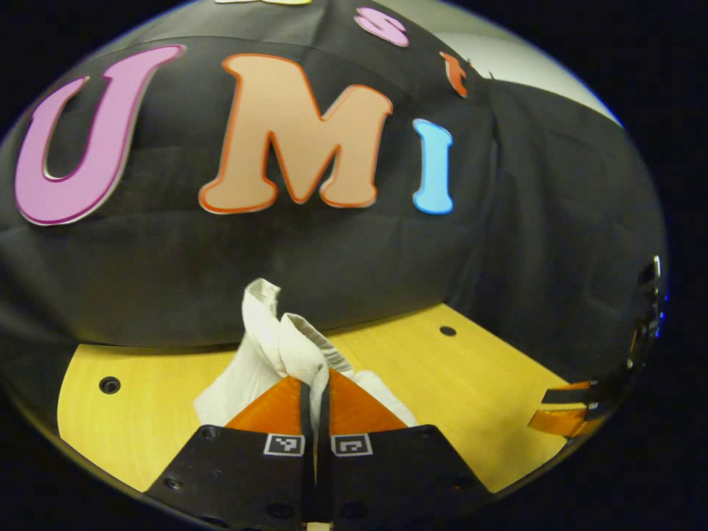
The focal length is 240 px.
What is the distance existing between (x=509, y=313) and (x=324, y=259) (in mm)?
682

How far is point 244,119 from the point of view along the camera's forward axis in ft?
0.715

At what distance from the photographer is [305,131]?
10.88 inches

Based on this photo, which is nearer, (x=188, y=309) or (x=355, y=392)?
(x=355, y=392)

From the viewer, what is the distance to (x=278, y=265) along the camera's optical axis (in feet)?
1.170

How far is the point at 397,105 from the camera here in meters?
0.344

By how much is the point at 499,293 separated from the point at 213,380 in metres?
0.867

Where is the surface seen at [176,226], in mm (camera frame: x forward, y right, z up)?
(236, -225, 59)

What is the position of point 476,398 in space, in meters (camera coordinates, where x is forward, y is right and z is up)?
(0.353, 0.260, -0.292)

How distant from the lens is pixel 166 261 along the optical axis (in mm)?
249

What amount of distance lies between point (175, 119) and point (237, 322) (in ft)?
1.228

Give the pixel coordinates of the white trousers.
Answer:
[276, 346]

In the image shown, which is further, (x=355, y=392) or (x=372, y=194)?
(x=372, y=194)

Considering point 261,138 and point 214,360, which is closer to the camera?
point 261,138

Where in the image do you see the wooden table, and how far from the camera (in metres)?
(450,383), 0.395 metres

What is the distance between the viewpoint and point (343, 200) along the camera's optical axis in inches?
14.38

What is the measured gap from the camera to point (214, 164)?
0.228 metres

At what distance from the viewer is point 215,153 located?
0.222m

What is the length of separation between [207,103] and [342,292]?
427mm
